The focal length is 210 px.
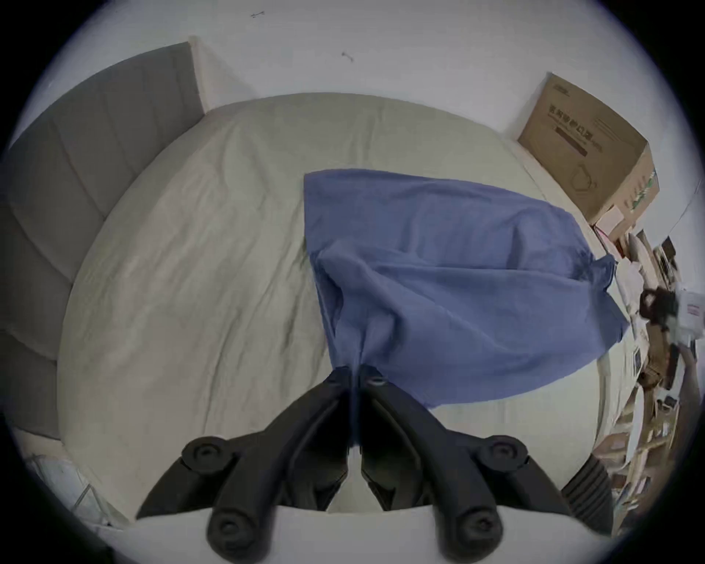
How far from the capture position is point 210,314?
6.51 inches

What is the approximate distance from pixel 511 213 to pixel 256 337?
40.0cm

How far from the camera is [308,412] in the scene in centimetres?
6.6

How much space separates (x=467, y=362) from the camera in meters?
0.164

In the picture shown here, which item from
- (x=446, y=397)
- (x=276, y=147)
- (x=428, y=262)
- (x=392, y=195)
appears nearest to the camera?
(x=446, y=397)

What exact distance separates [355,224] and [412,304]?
109 millimetres

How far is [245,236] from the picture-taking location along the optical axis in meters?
0.210

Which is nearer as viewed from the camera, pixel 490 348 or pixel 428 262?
pixel 490 348

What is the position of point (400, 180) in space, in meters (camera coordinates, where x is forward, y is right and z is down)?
(0.274, 0.069, -0.148)

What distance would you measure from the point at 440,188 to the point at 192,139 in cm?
61.9

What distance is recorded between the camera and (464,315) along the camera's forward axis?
18.7 centimetres

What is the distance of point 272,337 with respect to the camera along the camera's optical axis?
0.163 m

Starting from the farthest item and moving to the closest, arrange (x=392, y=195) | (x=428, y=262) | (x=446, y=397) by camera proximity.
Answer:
(x=392, y=195)
(x=428, y=262)
(x=446, y=397)

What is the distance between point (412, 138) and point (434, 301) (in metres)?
0.396

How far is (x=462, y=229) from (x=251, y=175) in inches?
12.24

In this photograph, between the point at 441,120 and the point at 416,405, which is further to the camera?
the point at 441,120

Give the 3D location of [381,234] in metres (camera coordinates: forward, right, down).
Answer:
(0.222, 0.031, -0.053)

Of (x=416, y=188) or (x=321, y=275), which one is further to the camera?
(x=416, y=188)

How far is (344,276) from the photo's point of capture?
0.183 metres

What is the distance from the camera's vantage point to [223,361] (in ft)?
0.484

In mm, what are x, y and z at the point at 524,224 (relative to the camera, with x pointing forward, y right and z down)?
(262, 287, -97)

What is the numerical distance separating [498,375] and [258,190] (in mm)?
360

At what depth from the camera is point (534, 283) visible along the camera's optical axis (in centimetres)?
20.8
